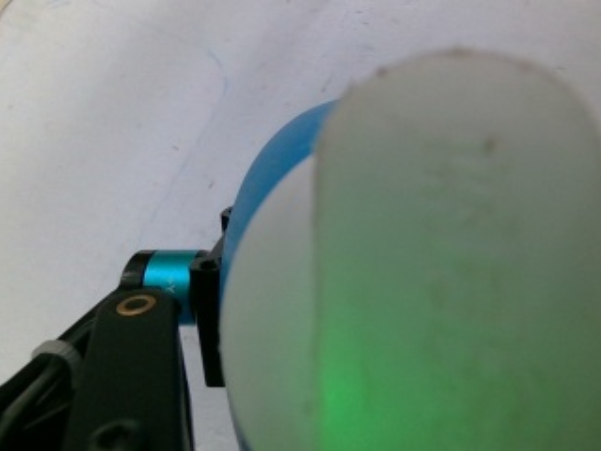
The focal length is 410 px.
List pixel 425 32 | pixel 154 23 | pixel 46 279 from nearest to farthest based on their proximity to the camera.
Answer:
pixel 425 32 < pixel 46 279 < pixel 154 23

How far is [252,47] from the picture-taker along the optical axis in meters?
0.30

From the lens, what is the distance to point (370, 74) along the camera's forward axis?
0.921 ft

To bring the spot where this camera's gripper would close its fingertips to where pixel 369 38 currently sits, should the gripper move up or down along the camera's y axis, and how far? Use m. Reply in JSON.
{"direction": "up", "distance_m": 0.135}

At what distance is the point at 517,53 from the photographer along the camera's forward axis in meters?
0.26

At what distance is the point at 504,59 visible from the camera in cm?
26.6

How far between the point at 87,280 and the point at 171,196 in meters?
0.08

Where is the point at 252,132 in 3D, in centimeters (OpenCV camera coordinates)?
(-3.3, -6.5, 28.9)

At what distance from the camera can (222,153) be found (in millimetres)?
291

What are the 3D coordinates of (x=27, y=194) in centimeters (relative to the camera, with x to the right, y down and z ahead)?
(-19.8, -2.3, 31.3)

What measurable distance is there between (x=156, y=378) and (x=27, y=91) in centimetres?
34.5

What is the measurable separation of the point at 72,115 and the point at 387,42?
238 mm

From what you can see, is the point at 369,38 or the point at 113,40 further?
the point at 113,40

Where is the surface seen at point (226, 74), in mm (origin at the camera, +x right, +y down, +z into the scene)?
(-53, -110, 301)

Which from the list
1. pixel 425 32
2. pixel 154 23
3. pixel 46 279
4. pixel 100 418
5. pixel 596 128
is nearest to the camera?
pixel 100 418

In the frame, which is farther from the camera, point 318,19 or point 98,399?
point 318,19

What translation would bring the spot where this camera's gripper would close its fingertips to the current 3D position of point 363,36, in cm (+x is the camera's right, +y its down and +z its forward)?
(2.5, -13.7, 17.7)

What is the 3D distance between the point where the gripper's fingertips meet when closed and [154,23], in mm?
292

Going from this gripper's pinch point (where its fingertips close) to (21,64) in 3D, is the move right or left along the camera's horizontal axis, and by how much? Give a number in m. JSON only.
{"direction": "left", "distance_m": 0.235}

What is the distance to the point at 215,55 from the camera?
0.31 meters

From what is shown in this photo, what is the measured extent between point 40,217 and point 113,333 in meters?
0.28

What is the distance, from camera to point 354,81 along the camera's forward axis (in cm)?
28.2

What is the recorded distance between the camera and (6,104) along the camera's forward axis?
0.33 meters

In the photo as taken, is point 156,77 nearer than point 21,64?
Yes

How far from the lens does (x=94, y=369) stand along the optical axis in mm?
69

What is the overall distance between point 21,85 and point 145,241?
165mm
